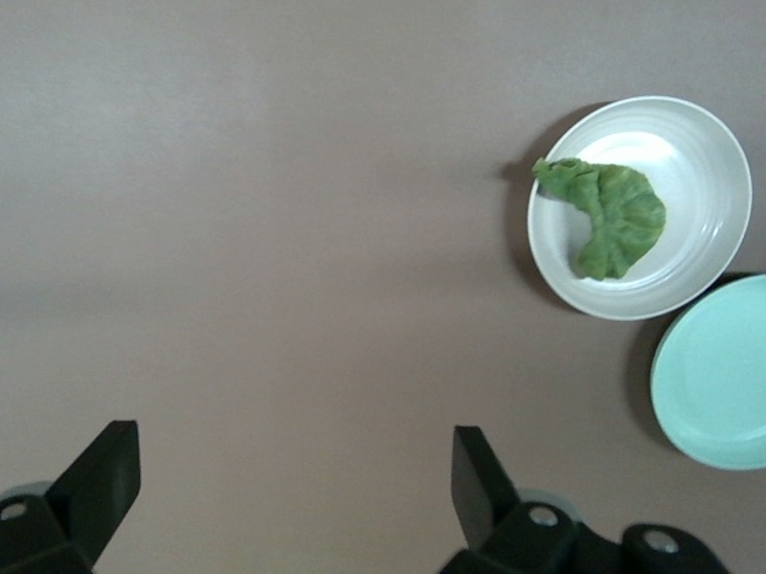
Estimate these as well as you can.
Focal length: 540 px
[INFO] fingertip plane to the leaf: 320mm
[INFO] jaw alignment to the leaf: Right 259mm; up 65mm
